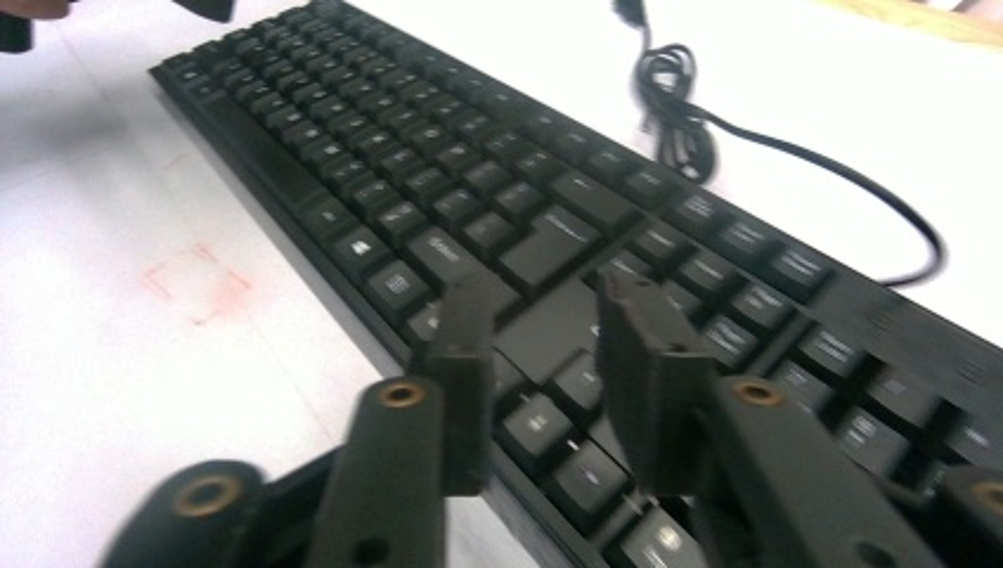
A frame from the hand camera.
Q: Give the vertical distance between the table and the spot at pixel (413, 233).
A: Its height is 1.9 cm.
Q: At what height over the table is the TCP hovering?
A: The tips are 5.8 cm up.
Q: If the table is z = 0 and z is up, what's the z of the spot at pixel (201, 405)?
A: Its height is 0.0 cm.
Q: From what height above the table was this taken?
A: It's 14.8 cm up.
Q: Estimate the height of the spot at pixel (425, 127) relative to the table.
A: It's 2.1 cm up.
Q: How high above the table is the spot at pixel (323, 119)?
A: It's 1.9 cm up.
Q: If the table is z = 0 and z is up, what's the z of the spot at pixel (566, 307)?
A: Its height is 1.7 cm.
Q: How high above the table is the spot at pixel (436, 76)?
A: Its height is 2.2 cm.
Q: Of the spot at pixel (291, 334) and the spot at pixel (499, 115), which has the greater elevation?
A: The spot at pixel (499, 115) is higher.
